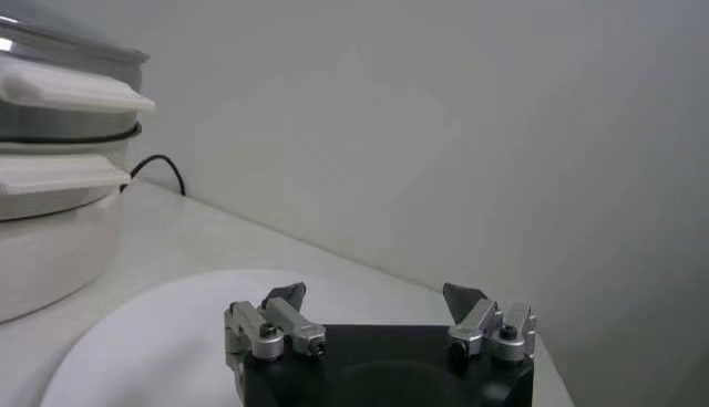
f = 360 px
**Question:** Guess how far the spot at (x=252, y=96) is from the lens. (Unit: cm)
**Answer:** 57.4cm

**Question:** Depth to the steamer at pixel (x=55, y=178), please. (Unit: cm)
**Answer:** 23.3cm

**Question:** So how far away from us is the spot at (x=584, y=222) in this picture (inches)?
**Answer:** 19.0in

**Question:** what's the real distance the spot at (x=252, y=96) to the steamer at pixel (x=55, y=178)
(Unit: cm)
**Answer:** 37.5cm

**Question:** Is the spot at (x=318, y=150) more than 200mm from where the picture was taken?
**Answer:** yes

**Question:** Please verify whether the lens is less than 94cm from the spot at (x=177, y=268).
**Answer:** yes

